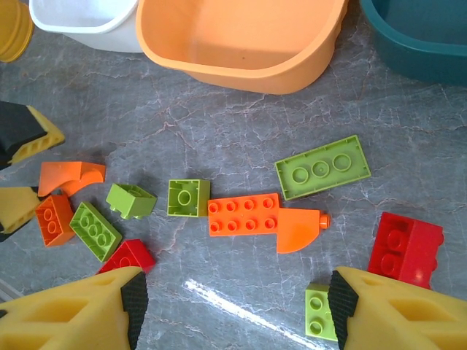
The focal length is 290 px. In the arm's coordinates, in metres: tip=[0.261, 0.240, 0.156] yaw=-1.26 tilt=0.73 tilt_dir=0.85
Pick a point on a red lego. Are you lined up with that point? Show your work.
Red lego: pixel (407, 242)
Going straight down, the gripper lands at: (305, 247)
Offset right in the picture ≈ 0.060 m
Offset up in the picture ≈ 0.005 m
Picture right, in the arm's axes = (cos(yaw), sin(yaw)) = (cos(-1.26), sin(-1.26)) = (0.306, -0.952)
Picture up, in the arm's axes = (-sin(yaw), cos(yaw)) = (0.952, 0.306)
Move = offset right * picture right + offset up * picture up = 0.060 * (0.306, -0.952) + 0.005 * (0.952, 0.306) = (0.023, -0.056) m
Goal = tip + move = (0.261, 0.240) + (0.023, -0.056) = (0.284, 0.184) m
Length of the move = sqrt(0.023^2 + (-0.056)^2) = 0.061 m
Lined up (within 0.02 m)? 0.061 >= 0.02, so no
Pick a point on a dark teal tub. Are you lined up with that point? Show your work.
Dark teal tub: pixel (427, 27)
Going straight down, the gripper lands at: (305, 247)
Offset right in the picture ≈ 0.088 m
Offset up in the picture ≈ 0.154 m
Picture right, in the arm's axes = (cos(yaw), sin(yaw)) = (cos(-1.26), sin(-1.26)) = (0.306, -0.952)
Picture up, in the arm's axes = (-sin(yaw), cos(yaw)) = (0.952, 0.306)
Move = offset right * picture right + offset up * picture up = 0.088 * (0.306, -0.952) + 0.154 * (0.952, 0.306) = (0.174, -0.037) m
Goal = tip + move = (0.261, 0.240) + (0.174, -0.037) = (0.435, 0.203) m
Length of the move = sqrt(0.174^2 + (-0.037)^2) = 0.178 m
Lined up (within 0.02 m)? 0.178 >= 0.02, so no
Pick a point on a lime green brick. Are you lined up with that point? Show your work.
Lime green brick: pixel (188, 195)
Going straight down, the gripper lands at: (305, 247)
Offset right in the picture ≈ -0.103 m
Offset up in the picture ≈ 0.039 m
Picture right, in the arm's axes = (cos(yaw), sin(yaw)) = (cos(-1.26), sin(-1.26)) = (0.306, -0.952)
Picture up, in the arm's axes = (-sin(yaw), cos(yaw)) = (0.952, 0.306)
Move = offset right * picture right + offset up * picture up = -0.103 * (0.306, -0.952) + 0.039 * (0.952, 0.306) = (0.006, 0.110) m
Goal = tip + move = (0.261, 0.240) + (0.006, 0.110) = (0.267, 0.350) m
Length of the move = sqrt(0.006^2 + 0.110^2) = 0.110 m
Lined up (within 0.02 m)? 0.110 >= 0.02, so no
